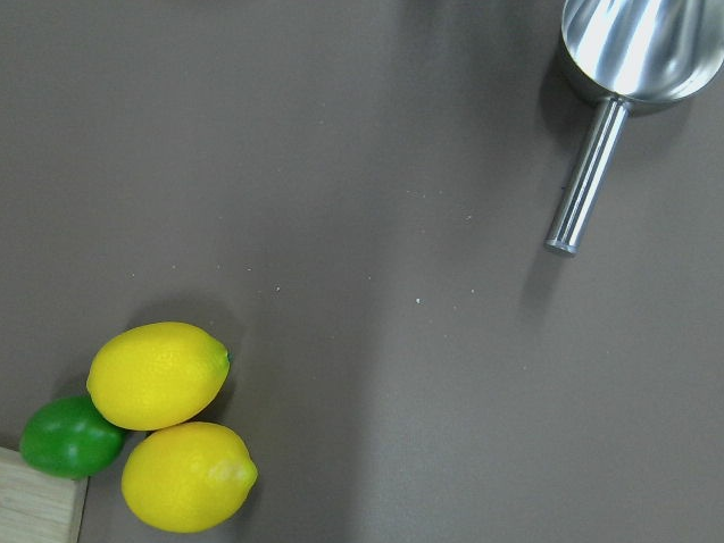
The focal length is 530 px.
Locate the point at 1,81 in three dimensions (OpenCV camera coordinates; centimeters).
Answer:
(-26.8, -14.2, 38.9)

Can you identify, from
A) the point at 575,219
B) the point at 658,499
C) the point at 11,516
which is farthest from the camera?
the point at 11,516

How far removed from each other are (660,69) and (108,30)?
37.5cm

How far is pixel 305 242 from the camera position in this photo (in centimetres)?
36.6

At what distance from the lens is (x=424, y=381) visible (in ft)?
1.18

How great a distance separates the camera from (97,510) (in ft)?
1.25

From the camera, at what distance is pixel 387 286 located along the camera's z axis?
360 millimetres

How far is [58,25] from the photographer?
0.38m

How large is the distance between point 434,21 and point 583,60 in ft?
0.33

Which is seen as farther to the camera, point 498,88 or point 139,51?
point 139,51

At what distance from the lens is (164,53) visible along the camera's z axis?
14.79 inches

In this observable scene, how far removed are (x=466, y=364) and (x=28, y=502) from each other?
1.056 ft

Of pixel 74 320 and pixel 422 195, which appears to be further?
pixel 74 320

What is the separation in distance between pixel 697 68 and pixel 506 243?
149 mm

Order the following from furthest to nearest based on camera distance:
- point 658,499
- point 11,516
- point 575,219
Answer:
point 11,516 > point 658,499 > point 575,219

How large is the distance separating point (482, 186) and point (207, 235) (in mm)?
194

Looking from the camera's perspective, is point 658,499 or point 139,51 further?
point 139,51

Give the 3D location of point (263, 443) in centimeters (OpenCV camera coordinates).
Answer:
(-6.9, 12.1, 37.0)

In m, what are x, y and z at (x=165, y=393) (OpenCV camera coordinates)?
(-0.119, 0.074, 0.318)

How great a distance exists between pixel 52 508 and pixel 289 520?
0.17m

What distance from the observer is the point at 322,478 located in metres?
0.37

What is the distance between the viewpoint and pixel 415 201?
358 millimetres

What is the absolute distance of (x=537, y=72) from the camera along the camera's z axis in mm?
349
